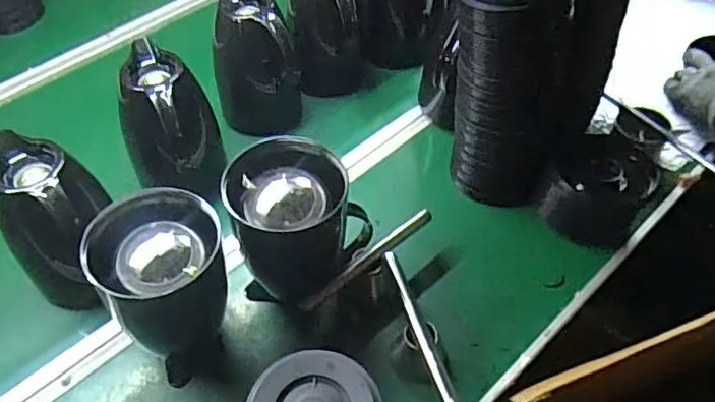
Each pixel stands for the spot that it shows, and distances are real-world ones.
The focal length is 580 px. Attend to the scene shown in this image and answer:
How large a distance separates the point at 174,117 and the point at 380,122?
33.8cm

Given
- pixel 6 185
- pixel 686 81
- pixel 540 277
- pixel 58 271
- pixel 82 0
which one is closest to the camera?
pixel 6 185

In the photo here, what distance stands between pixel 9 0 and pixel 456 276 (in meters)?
0.978

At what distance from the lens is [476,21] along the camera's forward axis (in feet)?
2.211

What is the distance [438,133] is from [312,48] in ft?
0.778

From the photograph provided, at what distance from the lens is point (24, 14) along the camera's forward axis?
1078mm

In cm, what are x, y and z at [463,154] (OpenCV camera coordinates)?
(14.6, -6.5, 81.1)

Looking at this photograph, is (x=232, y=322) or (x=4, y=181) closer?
(x=4, y=181)

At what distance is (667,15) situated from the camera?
3.462 ft

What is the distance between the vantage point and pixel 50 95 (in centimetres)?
99.6

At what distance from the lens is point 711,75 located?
2.939 feet

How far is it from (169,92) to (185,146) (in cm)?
6.7

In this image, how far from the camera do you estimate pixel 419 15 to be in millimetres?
963

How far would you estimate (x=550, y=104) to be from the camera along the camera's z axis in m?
0.705

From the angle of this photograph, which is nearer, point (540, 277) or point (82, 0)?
point (540, 277)

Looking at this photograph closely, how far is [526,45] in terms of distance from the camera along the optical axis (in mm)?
670

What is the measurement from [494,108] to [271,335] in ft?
1.306

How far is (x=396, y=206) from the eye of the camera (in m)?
0.806

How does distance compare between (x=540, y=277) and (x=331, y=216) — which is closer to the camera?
(x=331, y=216)

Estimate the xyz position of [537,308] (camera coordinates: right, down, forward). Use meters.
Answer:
(0.217, 0.130, 0.714)

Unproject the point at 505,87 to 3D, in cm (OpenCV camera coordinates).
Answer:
(18.0, -13.8, 71.3)

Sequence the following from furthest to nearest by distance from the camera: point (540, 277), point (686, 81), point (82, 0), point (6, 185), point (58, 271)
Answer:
point (82, 0) > point (686, 81) > point (540, 277) > point (58, 271) > point (6, 185)

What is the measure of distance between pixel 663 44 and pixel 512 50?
49.2cm
